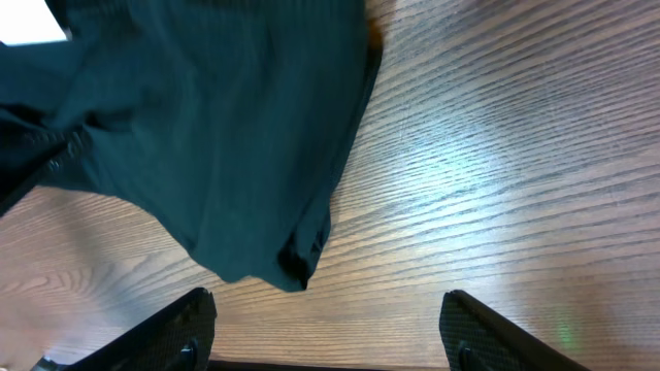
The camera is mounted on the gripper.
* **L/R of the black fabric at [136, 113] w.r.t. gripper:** Left.
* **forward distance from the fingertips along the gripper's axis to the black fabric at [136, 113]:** 14.1 cm.
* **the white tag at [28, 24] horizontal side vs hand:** Left.
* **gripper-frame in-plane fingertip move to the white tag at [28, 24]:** Left: 18.0 cm; up: 7.6 cm.
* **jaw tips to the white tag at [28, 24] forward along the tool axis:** 14.7 cm.
